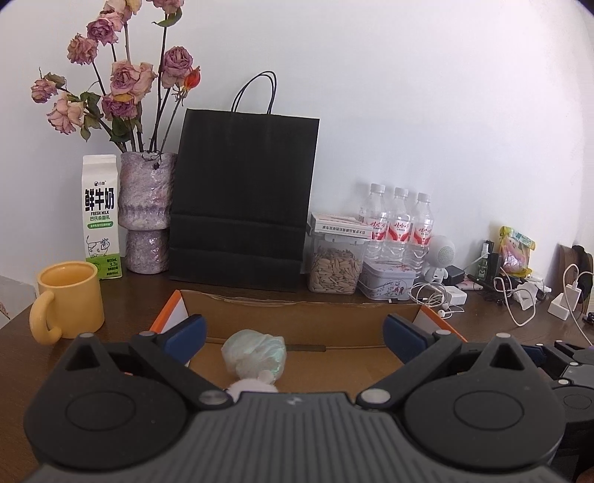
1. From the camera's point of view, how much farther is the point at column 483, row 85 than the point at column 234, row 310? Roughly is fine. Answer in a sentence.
Measured from the camera, the point at column 483, row 85 sits behind the point at column 234, row 310 by 24 cm.
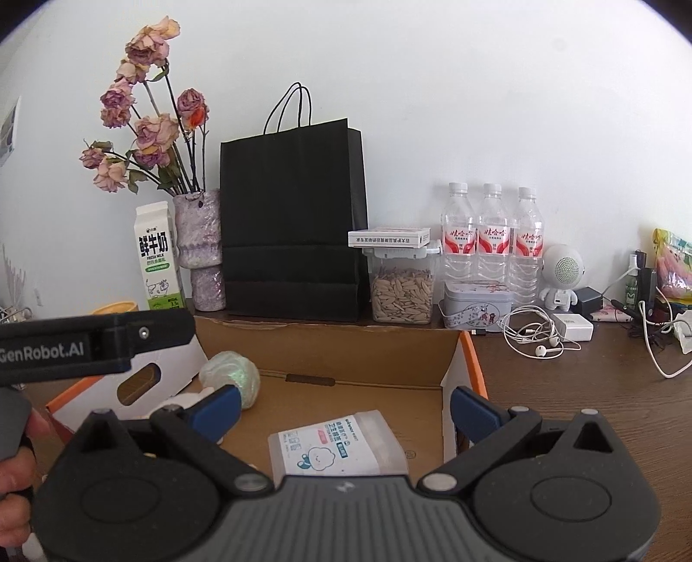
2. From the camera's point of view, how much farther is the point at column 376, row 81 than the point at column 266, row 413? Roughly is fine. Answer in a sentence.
Measured from the camera, the point at column 376, row 81 sits behind the point at column 266, row 413 by 19 cm.
